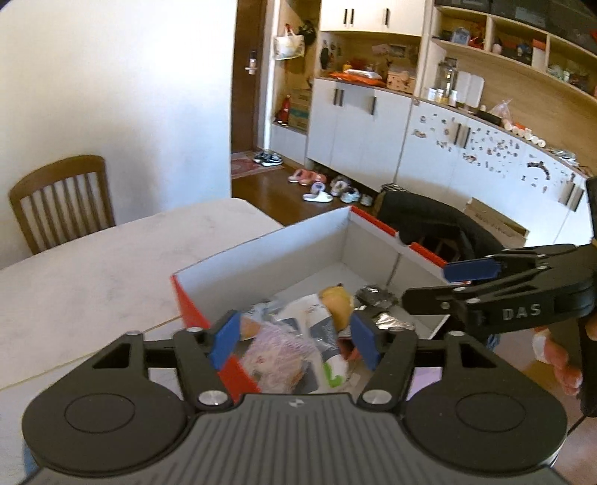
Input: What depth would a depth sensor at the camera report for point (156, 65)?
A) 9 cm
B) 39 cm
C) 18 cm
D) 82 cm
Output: D) 82 cm
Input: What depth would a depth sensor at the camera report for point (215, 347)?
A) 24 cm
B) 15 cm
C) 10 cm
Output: C) 10 cm
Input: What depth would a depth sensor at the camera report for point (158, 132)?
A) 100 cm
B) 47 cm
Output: A) 100 cm
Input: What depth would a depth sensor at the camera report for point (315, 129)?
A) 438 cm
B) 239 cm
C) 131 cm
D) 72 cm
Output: B) 239 cm
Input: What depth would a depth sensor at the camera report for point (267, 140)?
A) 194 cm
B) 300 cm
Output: B) 300 cm
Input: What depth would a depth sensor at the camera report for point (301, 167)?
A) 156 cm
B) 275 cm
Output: B) 275 cm
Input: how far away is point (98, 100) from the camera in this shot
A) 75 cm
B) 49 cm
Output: A) 75 cm
